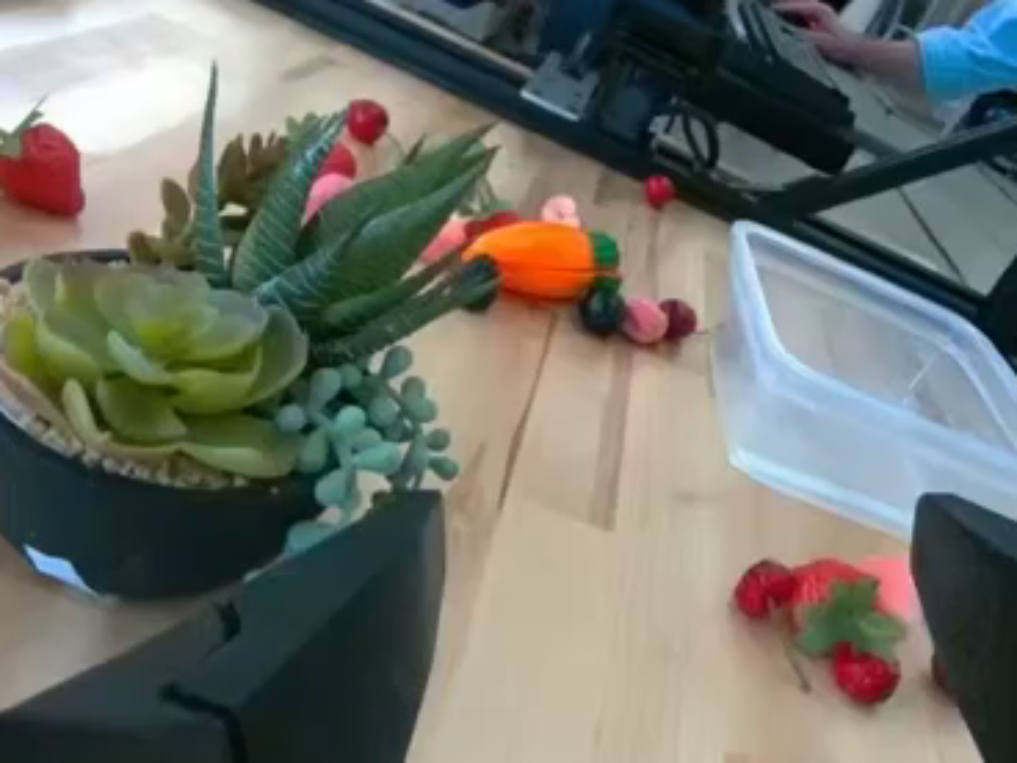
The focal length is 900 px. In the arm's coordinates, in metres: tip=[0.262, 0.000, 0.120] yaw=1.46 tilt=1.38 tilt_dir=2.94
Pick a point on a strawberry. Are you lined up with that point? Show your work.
Strawberry: pixel (31, 158)
Spot straight below the gripper: below the picture
Offset right in the picture ≈ -0.189 m
Offset up in the picture ≈ 0.238 m
Picture right, in the arm's axes = (cos(yaw), sin(yaw)) = (cos(1.46), sin(1.46)) = (0.111, 0.994)
Picture up, in the arm's axes = (-sin(yaw), cos(yaw)) = (-0.994, 0.111)
Move = offset right * picture right + offset up * picture up = -0.189 * (0.111, 0.994) + 0.238 * (-0.994, 0.111) = (-0.258, -0.161) m
New position = tip + move = (0.262, 0.000) + (-0.258, -0.161) = (0.004, -0.161) m
Length of the move = sqrt((-0.258)^2 + (-0.161)^2) = 0.304 m
Lined up (within 0.02 m)? 0.304 >= 0.02, so no
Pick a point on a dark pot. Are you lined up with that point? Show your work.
Dark pot: pixel (156, 543)
Spot straight below the gripper: below the picture
Offset right in the picture ≈ -0.073 m
Offset up in the picture ≈ 0.057 m
Picture right, in the arm's axes = (cos(yaw), sin(yaw)) = (cos(1.46), sin(1.46)) = (0.111, 0.994)
Picture up, in the arm's axes = (-sin(yaw), cos(yaw)) = (-0.994, 0.111)
Move = offset right * picture right + offset up * picture up = -0.073 * (0.111, 0.994) + 0.057 * (-0.994, 0.111) = (-0.065, -0.066) m
New position = tip + move = (0.262, 0.000) + (-0.065, -0.066) = (0.197, -0.066) m
Length of the move = sqrt((-0.065)^2 + (-0.066)^2) = 0.093 m
Lined up (within 0.02 m)? 0.093 >= 0.02, so no
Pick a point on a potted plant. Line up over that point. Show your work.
Potted plant: pixel (186, 391)
Spot straight below the gripper: below the picture
Offset right in the picture ≈ -0.076 m
Offset up in the picture ≈ 0.065 m
Picture right, in the arm's axes = (cos(yaw), sin(yaw)) = (cos(1.46), sin(1.46)) = (0.111, 0.994)
Picture up, in the arm's axes = (-sin(yaw), cos(yaw)) = (-0.994, 0.111)
Move = offset right * picture right + offset up * picture up = -0.076 * (0.111, 0.994) + 0.065 * (-0.994, 0.111) = (-0.073, -0.068) m
New position = tip + move = (0.262, 0.000) + (-0.073, -0.068) = (0.189, -0.068) m
Length of the move = sqrt((-0.073)^2 + (-0.068)^2) = 0.100 m
Lined up before the move (within 0.02 m)? 0.100 >= 0.02, so no
